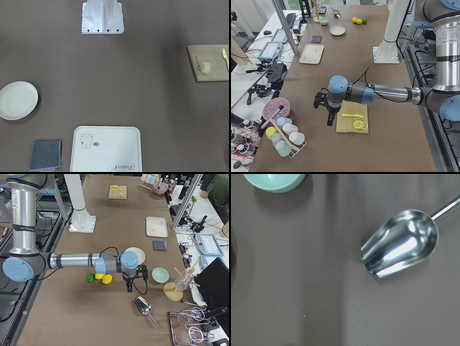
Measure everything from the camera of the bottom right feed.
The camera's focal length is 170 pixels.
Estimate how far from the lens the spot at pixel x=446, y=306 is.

34.1 cm, roughly.

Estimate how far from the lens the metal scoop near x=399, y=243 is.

32.8 cm, roughly.

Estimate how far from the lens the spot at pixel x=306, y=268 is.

36.9 cm, roughly.

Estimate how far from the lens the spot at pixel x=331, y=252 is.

36.6 cm, roughly.

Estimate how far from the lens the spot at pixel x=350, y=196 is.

36.9 cm, roughly.

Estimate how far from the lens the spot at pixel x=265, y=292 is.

37.4 cm, roughly.

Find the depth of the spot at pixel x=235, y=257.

Approximately 38.4 cm.

